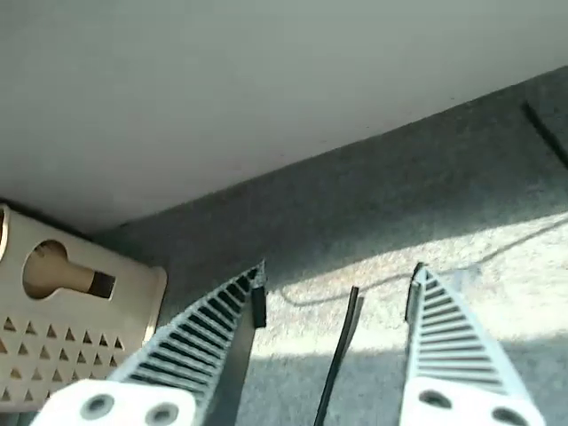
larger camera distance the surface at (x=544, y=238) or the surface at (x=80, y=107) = the surface at (x=80, y=107)
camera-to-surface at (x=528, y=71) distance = 29 cm
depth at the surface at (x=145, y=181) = 40 cm
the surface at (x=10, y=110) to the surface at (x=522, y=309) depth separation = 7 cm
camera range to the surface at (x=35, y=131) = 33 cm
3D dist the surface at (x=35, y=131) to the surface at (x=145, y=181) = 10 cm
